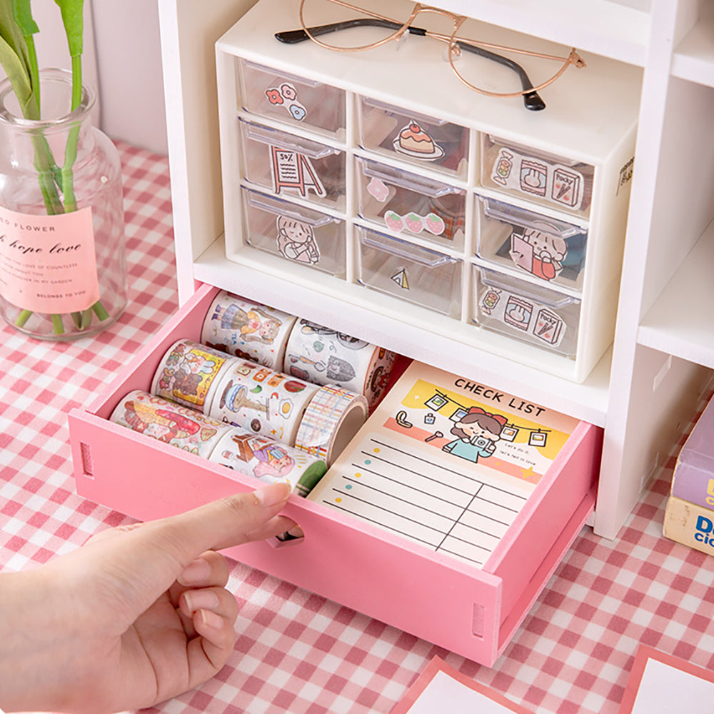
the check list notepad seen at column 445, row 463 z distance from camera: 876 mm
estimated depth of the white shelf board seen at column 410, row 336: 890 mm
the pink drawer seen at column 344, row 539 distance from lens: 829 mm
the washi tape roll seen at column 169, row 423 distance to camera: 874 mm
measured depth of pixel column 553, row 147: 796 mm
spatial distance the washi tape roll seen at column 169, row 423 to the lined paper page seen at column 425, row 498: 114 mm
